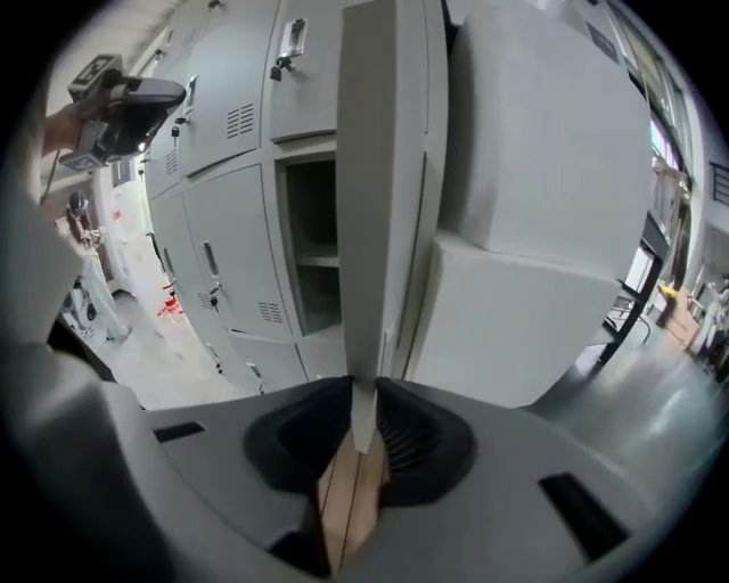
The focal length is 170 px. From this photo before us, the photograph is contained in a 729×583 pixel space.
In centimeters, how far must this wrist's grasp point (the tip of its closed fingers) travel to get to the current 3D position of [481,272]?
21.1

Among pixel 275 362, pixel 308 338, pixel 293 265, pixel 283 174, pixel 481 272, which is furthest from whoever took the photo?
pixel 275 362

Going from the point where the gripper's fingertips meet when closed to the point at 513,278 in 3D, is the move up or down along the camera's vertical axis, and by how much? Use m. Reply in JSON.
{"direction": "up", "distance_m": 0.074}

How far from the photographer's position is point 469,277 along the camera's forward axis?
215 mm

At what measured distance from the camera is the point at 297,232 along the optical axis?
38.5 cm

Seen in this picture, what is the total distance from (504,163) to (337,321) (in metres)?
0.532

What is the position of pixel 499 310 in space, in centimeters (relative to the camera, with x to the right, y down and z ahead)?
(20.7, 2.8, 22.8)

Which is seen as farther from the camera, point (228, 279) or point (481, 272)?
point (228, 279)

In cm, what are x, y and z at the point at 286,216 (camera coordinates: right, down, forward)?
(-16.4, -15.5, 31.8)

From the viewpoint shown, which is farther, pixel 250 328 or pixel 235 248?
pixel 250 328

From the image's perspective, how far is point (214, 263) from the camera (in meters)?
0.378

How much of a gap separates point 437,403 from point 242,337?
64.3 centimetres

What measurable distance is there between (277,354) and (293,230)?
0.403 meters

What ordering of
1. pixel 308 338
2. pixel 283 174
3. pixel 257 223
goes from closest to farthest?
1. pixel 283 174
2. pixel 257 223
3. pixel 308 338

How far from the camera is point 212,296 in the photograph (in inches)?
17.47

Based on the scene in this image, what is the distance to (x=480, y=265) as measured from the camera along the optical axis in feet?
0.686

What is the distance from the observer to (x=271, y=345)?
497 millimetres

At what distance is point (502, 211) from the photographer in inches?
7.95

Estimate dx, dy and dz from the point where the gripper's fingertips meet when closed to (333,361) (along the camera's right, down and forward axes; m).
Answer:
(-0.094, 0.157, 0.389)

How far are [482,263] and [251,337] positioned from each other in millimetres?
640

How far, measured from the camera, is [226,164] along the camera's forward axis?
0.816 feet

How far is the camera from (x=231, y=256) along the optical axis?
36.0cm

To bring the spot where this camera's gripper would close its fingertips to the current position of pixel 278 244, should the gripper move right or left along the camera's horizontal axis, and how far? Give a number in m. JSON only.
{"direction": "left", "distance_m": 0.176}

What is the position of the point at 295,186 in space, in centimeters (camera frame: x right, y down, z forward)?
(-15.8, -23.7, 33.2)

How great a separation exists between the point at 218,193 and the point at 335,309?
1.524ft

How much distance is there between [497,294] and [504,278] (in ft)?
0.084

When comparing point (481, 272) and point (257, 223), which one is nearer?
point (481, 272)
